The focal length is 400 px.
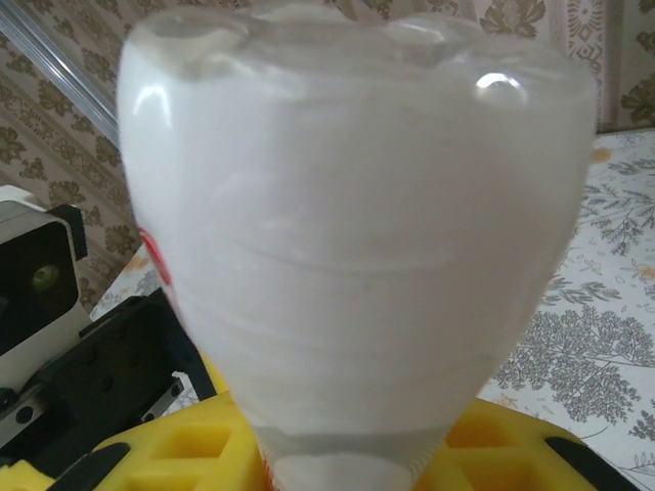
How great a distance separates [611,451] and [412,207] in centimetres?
36.4

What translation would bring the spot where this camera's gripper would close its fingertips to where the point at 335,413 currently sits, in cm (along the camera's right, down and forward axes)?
(-0.1, -1.4, -4.2)

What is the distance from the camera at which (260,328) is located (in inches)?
2.00

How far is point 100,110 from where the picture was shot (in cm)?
82.4

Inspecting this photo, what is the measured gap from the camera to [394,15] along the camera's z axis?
496mm

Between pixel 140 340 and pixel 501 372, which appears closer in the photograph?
pixel 140 340

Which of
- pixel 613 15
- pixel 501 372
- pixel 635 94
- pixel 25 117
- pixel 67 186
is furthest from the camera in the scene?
pixel 67 186

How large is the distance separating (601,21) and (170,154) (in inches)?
21.29

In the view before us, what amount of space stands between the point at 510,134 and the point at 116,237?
964 millimetres

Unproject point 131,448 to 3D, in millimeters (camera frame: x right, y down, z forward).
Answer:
(-31, 32, 61)

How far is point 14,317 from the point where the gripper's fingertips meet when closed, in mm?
117

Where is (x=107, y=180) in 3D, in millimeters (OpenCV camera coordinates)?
(-482, -140, 860)

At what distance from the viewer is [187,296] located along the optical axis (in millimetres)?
54

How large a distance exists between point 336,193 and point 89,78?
0.942 metres

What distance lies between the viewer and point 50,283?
0.469 feet

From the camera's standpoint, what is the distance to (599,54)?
1.480 feet

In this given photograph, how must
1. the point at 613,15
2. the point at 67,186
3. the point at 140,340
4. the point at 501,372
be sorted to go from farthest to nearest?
the point at 67,186 > the point at 613,15 > the point at 501,372 > the point at 140,340

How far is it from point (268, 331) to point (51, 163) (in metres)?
0.910

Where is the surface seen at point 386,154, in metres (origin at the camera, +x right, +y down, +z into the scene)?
(0.006, -0.010, 0.045)

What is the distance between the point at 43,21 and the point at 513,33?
2.555 ft

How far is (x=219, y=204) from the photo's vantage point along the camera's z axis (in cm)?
4.7

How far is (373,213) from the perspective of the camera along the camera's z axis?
4.6 cm

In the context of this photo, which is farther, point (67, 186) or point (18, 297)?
point (67, 186)

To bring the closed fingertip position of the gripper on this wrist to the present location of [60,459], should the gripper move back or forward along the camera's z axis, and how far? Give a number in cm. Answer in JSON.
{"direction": "forward", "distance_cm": 5.9}

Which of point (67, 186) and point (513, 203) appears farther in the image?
point (67, 186)

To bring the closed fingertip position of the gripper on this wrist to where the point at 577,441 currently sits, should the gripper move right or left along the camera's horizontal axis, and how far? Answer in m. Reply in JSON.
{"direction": "right", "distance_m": 0.038}

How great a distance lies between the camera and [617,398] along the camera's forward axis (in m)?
0.320
